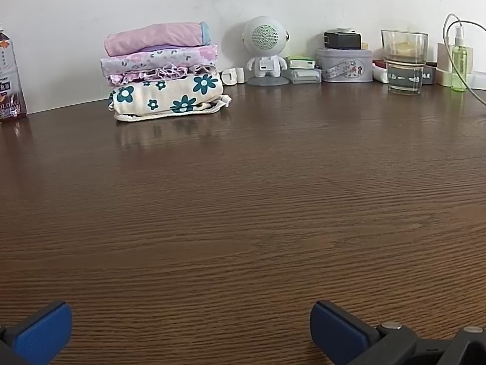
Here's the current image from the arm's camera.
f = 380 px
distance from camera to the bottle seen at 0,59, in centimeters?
Seen from the camera, the bottle seen at 0,59 lies at a depth of 64.8 centimeters.

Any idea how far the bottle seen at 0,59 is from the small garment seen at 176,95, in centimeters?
A straight line from the bottle seen at 0,59 to the small garment seen at 176,95 would be 41.8 centimeters long.

